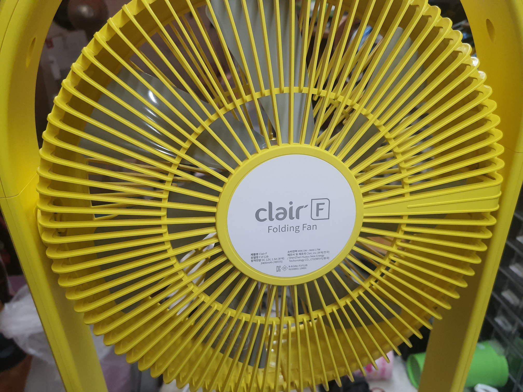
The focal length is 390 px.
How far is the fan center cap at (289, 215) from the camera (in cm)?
27.3
